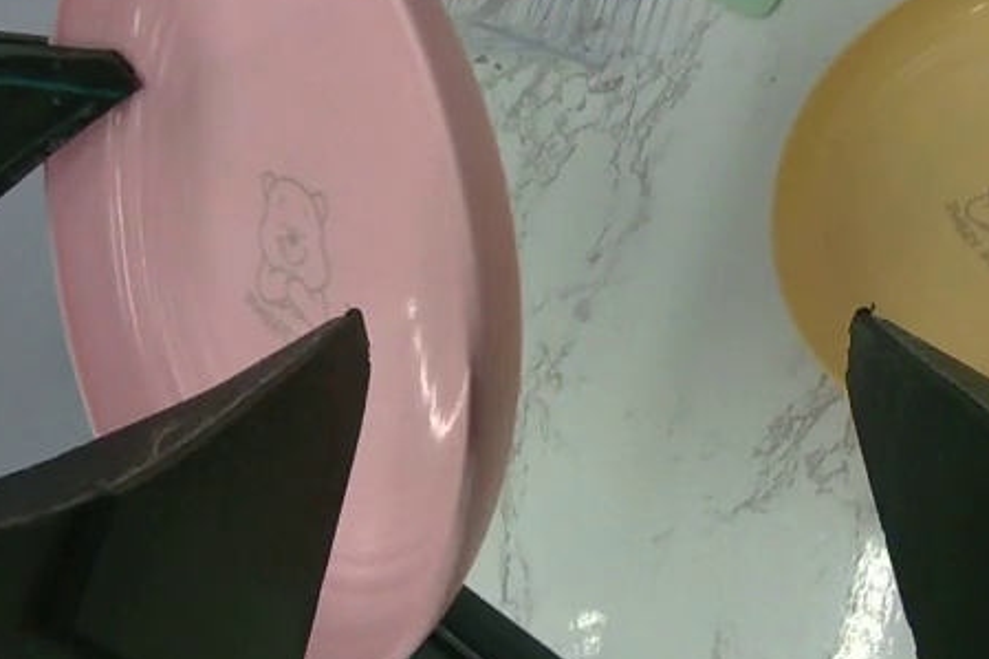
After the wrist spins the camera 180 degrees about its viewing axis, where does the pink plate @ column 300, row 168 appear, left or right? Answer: right
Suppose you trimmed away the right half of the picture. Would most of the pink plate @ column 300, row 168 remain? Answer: yes
